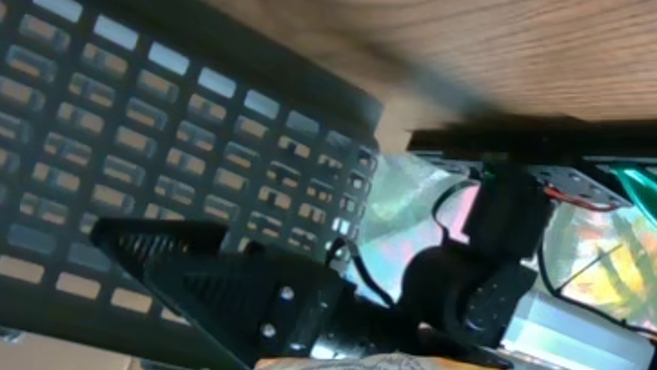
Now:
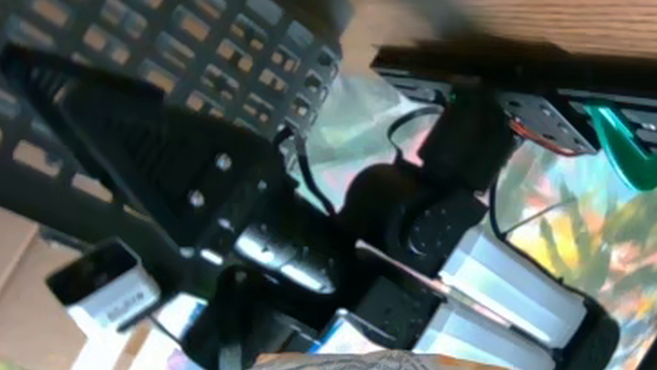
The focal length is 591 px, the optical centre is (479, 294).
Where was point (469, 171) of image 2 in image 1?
[512, 242]
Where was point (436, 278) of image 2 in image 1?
[499, 347]
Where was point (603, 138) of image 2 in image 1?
[634, 196]
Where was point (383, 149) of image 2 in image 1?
[431, 221]
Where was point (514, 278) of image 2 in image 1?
[575, 331]
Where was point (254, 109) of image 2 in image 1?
[307, 215]
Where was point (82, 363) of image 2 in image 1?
out of view
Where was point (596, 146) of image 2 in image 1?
[629, 200]
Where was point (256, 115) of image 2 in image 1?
[310, 221]
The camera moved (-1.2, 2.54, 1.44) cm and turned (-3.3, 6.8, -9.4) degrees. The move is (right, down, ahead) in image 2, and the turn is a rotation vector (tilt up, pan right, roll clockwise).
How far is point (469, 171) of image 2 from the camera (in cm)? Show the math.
Match in image 1: (512, 242)
Lens distortion: small
Without the rotation = (512, 242) rotated by (3.3, -6.8, 9.4) degrees = (453, 208)
Disparity in y = 208 - 171 = 37 px
Pixels from centre = 208 - 294 = -86 px
Depth = (focal length * move down - pixels from centre * move ahead) / disparity = (591 * 2.54 - (-86) * 1.44) / 37 = (1501.14 - (-123.84)) / 37 = 1624.98 / 37 = 43.9 cm
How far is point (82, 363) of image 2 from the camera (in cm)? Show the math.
Match in image 1: out of view, so can't triangulate
Estimated depth ~ 88.6 cm
